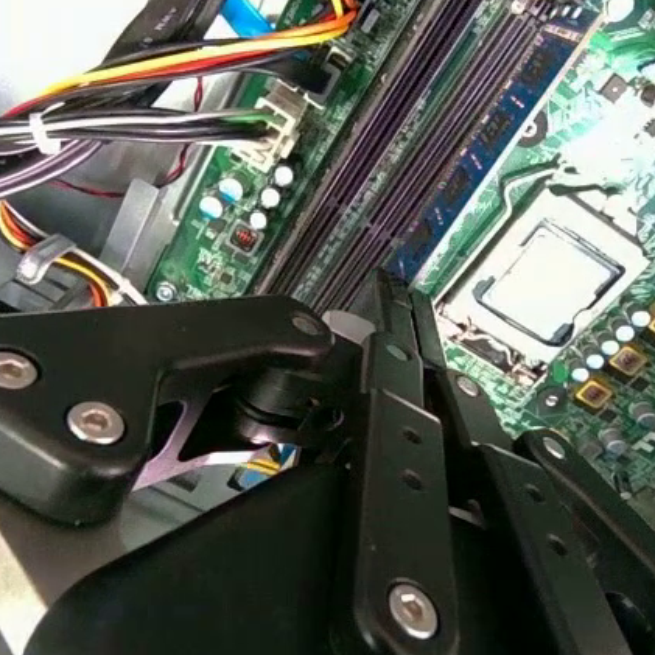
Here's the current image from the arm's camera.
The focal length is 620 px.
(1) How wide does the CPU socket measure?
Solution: About 4.8 cm.
